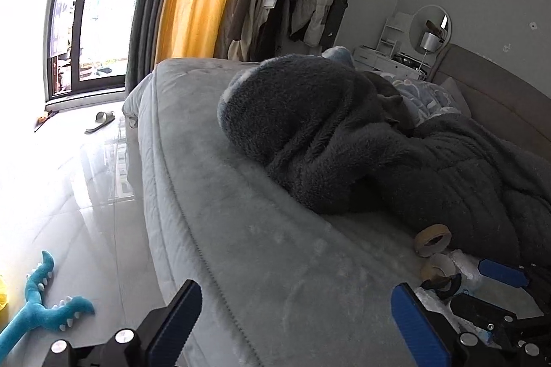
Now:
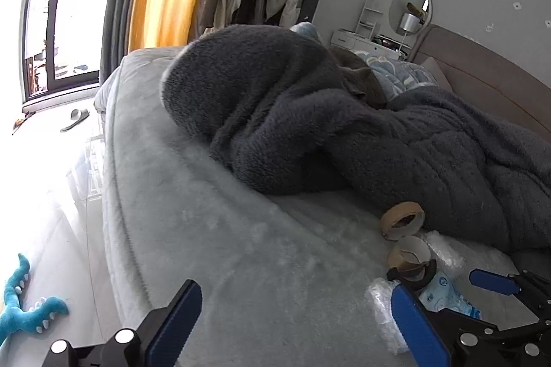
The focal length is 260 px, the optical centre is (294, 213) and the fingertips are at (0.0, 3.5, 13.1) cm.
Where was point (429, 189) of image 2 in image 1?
[455, 213]
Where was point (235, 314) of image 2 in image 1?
[309, 315]
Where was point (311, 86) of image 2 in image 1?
[361, 119]
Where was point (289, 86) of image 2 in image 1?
[344, 119]
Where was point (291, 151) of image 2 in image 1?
[348, 179]
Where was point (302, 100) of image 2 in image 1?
[358, 134]
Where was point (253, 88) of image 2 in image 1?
[313, 118]
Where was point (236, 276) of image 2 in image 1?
[306, 284]
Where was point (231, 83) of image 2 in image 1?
[293, 112]
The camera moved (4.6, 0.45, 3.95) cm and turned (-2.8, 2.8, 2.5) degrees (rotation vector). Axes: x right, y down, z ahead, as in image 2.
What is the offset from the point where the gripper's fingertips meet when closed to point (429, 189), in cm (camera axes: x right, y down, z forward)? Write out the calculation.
In image 1: (455, 213)
Lens distortion: too large to triangulate
Depth by eye ≈ 29.2 cm
Right of the camera ≈ 16.8 cm
Down from the camera ≈ -3.0 cm
Offset = (right, down, depth) − fingertips = (16.8, -3.0, 29.2) − (0.0, 3.5, 13.1) = (16.8, -6.5, 16.1) cm
Between the fingers? no
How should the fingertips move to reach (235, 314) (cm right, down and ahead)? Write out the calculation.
In image 1: (309, 315)
Lens distortion: too large to triangulate
Depth by eye ≈ 16.7 cm
Right of the camera ≈ -4.1 cm
Down from the camera ≈ 7.0 cm
Offset = (right, down, depth) − fingertips = (-4.1, 7.0, 16.7) − (0.0, 3.5, 13.1) = (-4.1, 3.5, 3.6) cm
Between the fingers? no
